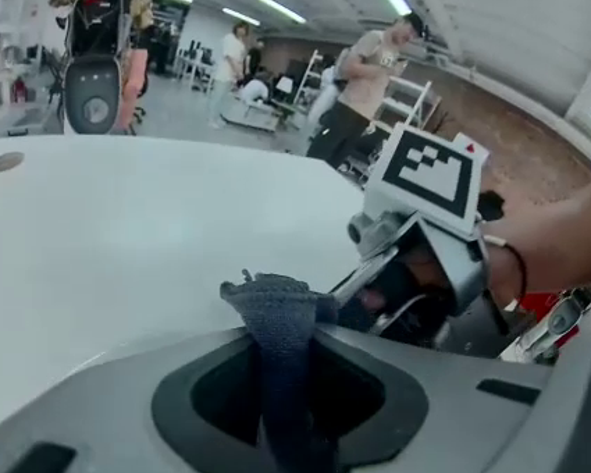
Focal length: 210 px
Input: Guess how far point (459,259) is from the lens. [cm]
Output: 10.9 cm
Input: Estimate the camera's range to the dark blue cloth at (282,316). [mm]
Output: 84 mm
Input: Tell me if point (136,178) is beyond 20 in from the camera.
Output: no
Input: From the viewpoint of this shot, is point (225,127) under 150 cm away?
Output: no
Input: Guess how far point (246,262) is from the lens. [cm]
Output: 23.5 cm
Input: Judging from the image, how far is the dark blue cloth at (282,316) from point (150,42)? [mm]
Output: 2858 mm
